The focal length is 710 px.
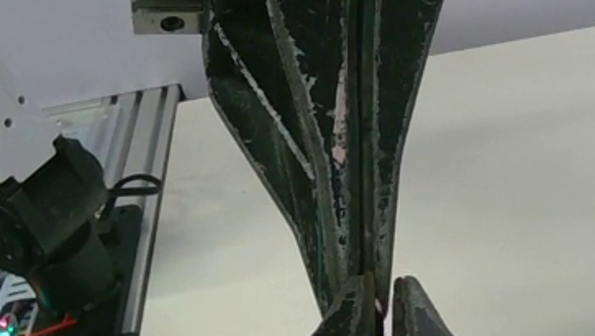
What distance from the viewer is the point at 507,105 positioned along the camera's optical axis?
68.9 centimetres

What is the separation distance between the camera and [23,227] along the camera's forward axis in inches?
19.70

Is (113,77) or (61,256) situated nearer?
(61,256)

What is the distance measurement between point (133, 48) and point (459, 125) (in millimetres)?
378

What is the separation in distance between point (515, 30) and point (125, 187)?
47.0 centimetres

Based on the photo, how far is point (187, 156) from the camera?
0.735 m

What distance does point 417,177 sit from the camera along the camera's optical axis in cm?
63.5

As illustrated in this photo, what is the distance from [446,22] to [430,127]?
18.2 cm

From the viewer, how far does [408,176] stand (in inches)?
25.20

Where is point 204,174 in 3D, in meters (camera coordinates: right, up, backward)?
(-0.088, -0.007, -0.707)

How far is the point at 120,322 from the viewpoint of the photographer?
0.572 m

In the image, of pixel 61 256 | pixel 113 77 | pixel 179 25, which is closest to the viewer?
pixel 179 25

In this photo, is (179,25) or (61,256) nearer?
(179,25)

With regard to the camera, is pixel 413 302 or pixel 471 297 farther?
pixel 471 297

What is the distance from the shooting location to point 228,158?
0.720 m

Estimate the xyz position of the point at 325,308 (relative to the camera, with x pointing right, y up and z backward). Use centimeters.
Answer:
(0.7, -3.4, -16.8)

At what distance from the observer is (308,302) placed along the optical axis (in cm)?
55.0

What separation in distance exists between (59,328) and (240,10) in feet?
1.518

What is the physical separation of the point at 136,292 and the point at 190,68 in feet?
1.074

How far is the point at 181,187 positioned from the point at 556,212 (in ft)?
1.152

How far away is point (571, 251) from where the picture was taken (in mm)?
529

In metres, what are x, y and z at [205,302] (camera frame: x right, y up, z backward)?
(-0.071, -0.108, -0.575)

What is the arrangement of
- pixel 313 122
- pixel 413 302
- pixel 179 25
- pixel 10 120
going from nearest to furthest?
pixel 413 302
pixel 313 122
pixel 179 25
pixel 10 120
